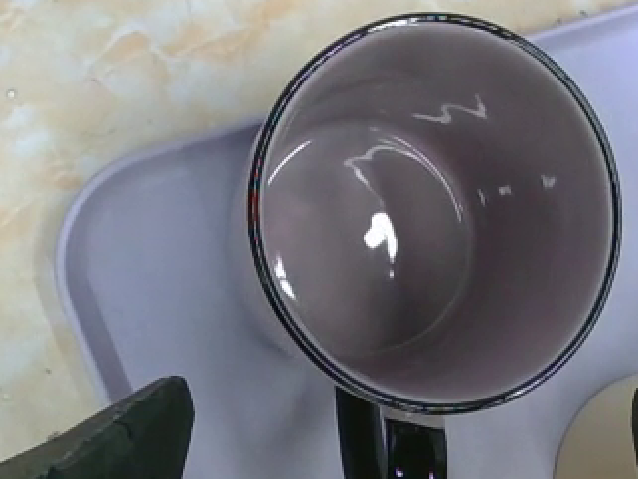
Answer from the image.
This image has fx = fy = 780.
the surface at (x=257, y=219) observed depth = 16.2 centimeters
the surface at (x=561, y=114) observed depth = 18.5 centimeters
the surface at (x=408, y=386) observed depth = 18.3 centimeters
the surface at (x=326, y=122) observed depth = 24.3 centimeters
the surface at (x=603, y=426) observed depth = 24.8 centimeters
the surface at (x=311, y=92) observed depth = 18.2 centimeters
